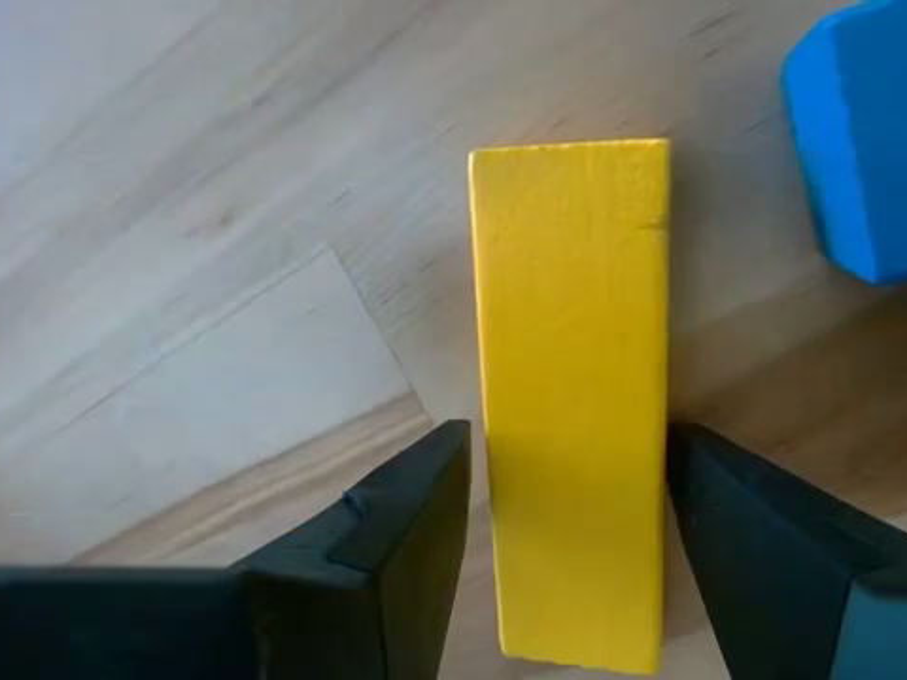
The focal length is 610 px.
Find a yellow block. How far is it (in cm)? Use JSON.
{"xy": [571, 199], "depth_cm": 8.6}
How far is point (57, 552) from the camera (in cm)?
15.2
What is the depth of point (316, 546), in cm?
6.2
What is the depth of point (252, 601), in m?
0.034
